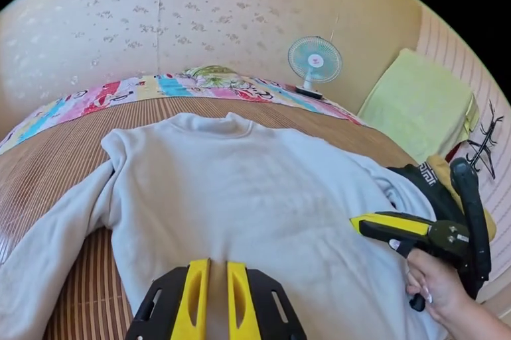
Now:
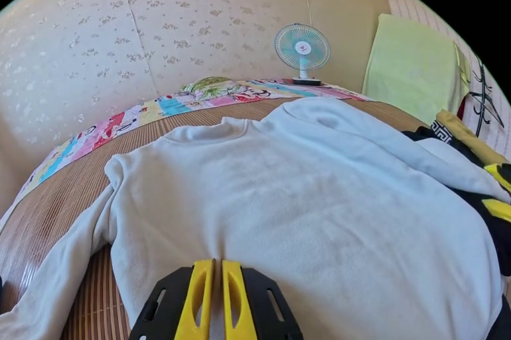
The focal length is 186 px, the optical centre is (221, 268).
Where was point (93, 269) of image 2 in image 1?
[85, 253]
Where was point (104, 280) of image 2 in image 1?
[98, 267]
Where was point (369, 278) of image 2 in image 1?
[349, 295]
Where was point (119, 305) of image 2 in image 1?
[117, 298]
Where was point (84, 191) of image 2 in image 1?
[71, 160]
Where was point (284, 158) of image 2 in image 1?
[285, 171]
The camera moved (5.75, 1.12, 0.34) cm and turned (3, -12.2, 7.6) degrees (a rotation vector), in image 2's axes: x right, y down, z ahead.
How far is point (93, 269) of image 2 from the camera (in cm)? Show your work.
Match in image 1: (85, 253)
Lens distortion: too large to triangulate
Depth by eye ≈ 25.6 cm
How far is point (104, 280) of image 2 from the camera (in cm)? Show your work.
Match in image 1: (98, 267)
Lens distortion: too large to triangulate
Depth by eye ≈ 24.0 cm
